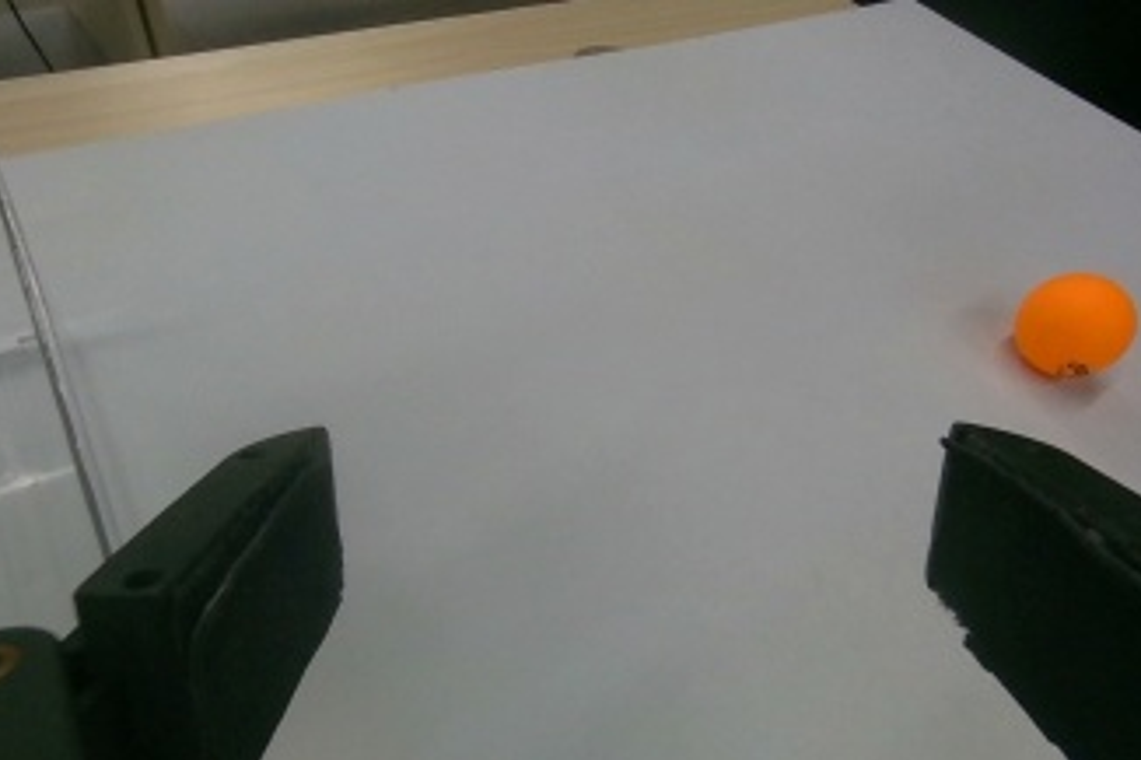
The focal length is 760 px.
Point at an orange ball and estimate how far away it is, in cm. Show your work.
Location: (1076, 313)
Endpoints: (1076, 274), (1076, 376)
Apparent size = 376 - 274 = 102 px
Real size ~ 3.8 cm
Depth = focal length * real size / apparent size = 760 * 3.8 / 102 = 28.3 cm
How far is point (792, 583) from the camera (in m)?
0.224
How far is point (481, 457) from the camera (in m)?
0.236
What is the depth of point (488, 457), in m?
0.236
